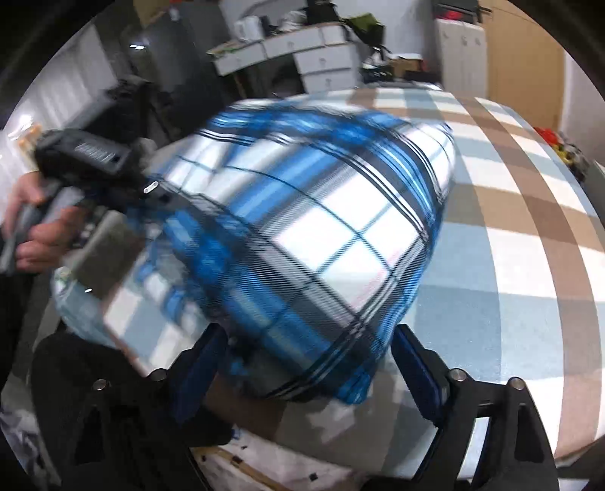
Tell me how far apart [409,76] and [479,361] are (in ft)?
4.323

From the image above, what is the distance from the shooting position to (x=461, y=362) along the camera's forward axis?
0.116 metres

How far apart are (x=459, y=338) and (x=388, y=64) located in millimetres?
1341

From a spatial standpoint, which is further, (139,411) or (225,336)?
(225,336)

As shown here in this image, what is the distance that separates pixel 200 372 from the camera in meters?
0.079

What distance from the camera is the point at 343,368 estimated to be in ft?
0.361

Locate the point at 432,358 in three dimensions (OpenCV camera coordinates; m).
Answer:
(0.051, 0.042, 0.081)

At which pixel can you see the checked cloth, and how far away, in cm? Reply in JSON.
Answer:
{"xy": [511, 264], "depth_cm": 13.8}

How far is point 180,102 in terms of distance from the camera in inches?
54.40

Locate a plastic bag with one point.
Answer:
(75, 313)

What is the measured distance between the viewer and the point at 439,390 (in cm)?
6.3

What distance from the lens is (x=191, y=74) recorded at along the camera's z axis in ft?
3.748

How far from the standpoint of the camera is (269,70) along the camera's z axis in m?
1.296

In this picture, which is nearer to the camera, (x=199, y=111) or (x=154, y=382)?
(x=154, y=382)

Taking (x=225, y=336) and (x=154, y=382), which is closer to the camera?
(x=154, y=382)

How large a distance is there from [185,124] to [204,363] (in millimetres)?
2190

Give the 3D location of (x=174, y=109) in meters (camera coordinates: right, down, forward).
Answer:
(-1.155, -1.282, 1.453)

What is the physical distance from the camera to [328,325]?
0.107 m

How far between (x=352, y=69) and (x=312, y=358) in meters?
1.513
